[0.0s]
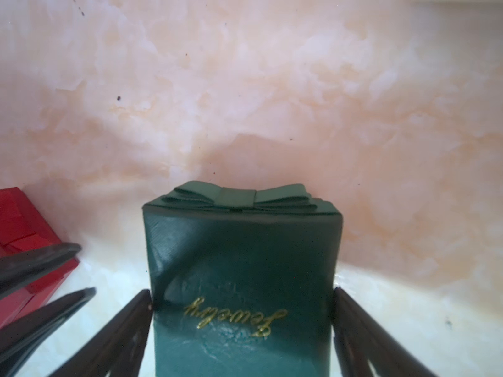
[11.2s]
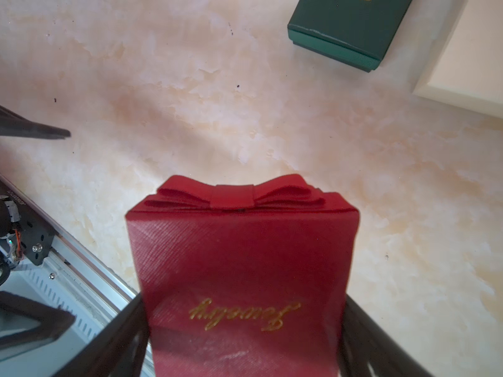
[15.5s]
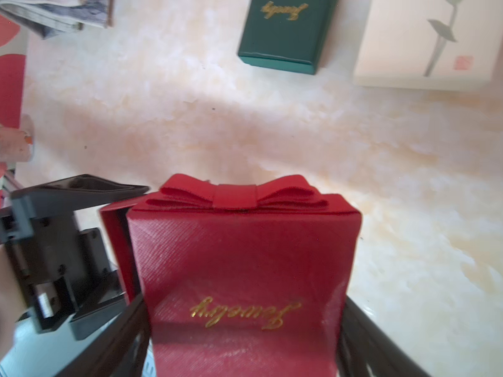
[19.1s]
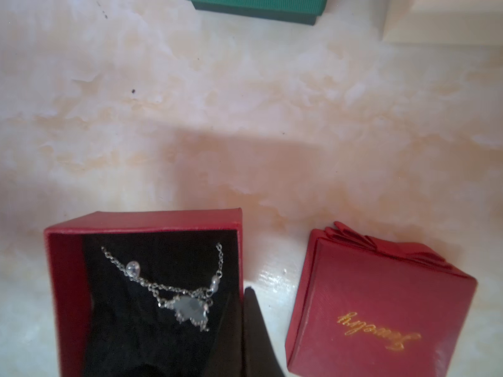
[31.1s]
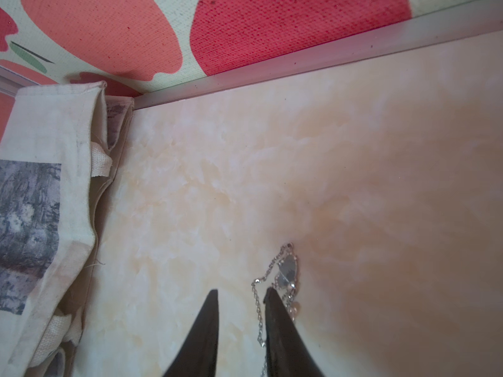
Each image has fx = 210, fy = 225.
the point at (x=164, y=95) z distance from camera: 249 mm
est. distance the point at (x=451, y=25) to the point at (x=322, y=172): 91 mm
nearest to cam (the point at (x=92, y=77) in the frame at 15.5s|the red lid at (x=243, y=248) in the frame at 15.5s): the red lid at (x=243, y=248) in the frame at 15.5s
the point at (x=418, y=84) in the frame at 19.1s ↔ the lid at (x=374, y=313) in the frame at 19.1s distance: 132 mm
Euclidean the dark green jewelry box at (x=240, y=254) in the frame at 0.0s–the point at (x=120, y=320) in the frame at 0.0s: 49 mm
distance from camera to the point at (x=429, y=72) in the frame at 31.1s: 108 mm
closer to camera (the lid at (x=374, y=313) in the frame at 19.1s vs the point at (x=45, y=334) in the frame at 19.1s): the lid at (x=374, y=313) in the frame at 19.1s
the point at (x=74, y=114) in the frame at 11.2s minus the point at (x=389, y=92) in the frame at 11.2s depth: 88 mm
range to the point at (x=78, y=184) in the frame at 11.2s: 303 mm
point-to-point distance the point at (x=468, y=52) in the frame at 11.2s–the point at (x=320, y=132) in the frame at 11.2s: 115 mm
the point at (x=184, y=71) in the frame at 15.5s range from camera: 289 mm
